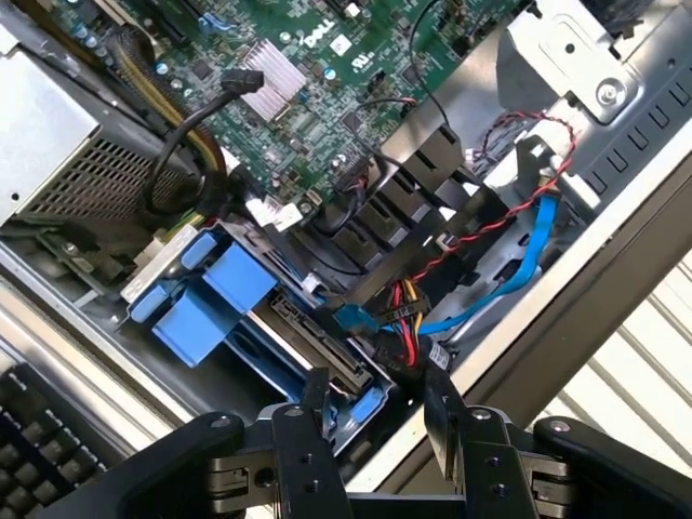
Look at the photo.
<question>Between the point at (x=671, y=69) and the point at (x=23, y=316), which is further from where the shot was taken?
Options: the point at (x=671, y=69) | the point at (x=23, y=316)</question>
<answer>the point at (x=23, y=316)</answer>
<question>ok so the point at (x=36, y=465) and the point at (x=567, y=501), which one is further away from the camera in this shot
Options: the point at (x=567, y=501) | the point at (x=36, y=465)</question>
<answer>the point at (x=36, y=465)</answer>
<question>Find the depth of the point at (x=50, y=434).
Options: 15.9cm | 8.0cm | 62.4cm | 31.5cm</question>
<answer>31.5cm</answer>
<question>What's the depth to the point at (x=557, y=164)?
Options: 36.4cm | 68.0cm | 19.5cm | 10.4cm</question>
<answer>19.5cm</answer>
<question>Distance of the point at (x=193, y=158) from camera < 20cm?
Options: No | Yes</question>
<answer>No</answer>
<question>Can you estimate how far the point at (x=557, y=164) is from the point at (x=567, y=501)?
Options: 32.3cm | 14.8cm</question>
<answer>14.8cm</answer>
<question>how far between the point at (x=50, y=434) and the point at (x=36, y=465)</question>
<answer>2.4cm</answer>
